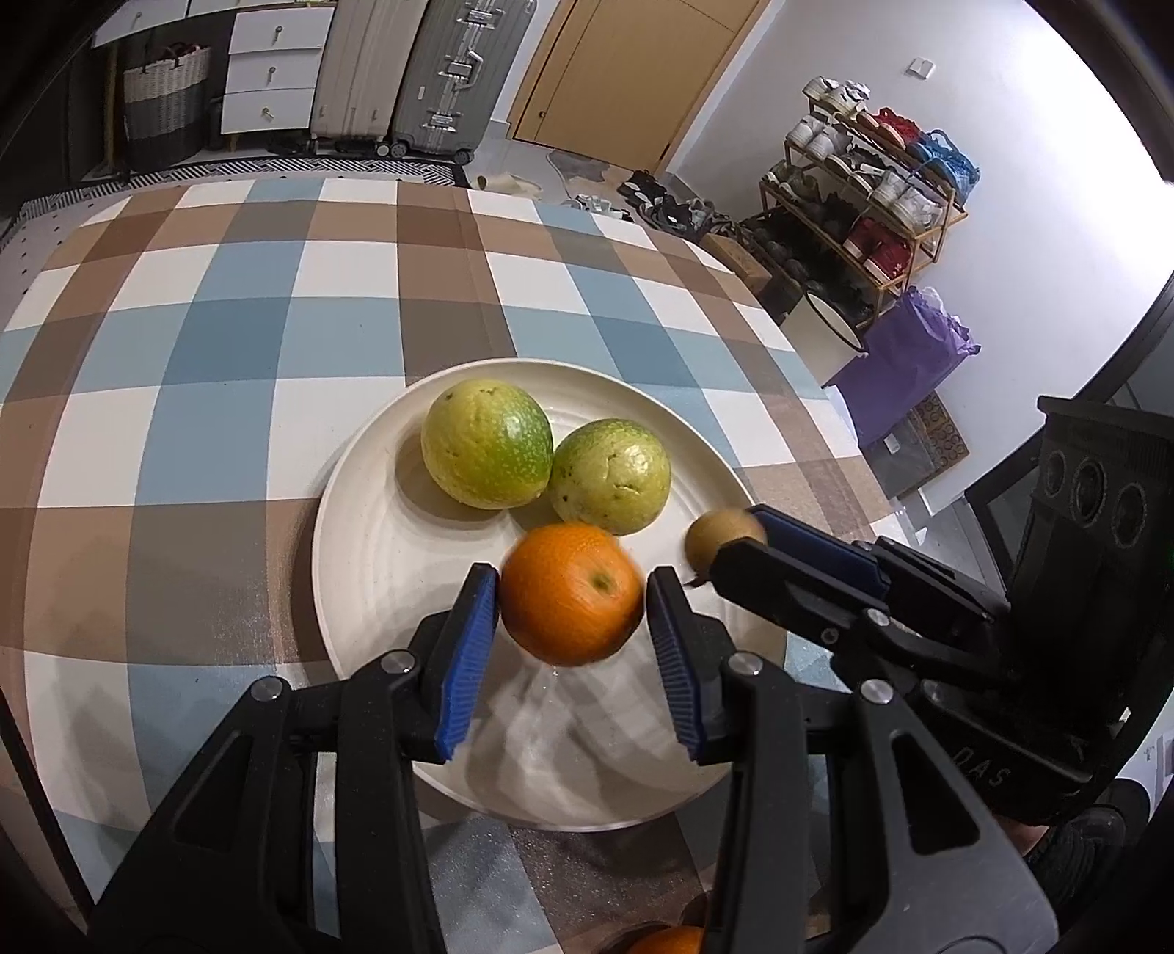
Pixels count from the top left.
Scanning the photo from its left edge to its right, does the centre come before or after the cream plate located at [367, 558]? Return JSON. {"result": "after"}
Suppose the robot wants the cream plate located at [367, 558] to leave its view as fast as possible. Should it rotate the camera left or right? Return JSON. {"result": "right"}
